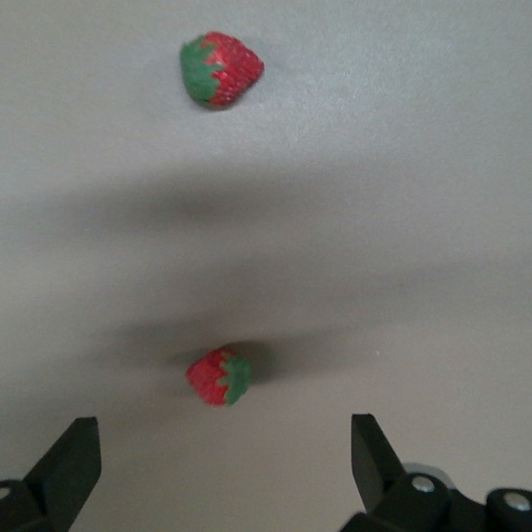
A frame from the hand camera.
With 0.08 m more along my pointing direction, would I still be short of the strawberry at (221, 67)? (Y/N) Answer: N.
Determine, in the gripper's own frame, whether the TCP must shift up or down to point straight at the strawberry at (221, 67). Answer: Up.
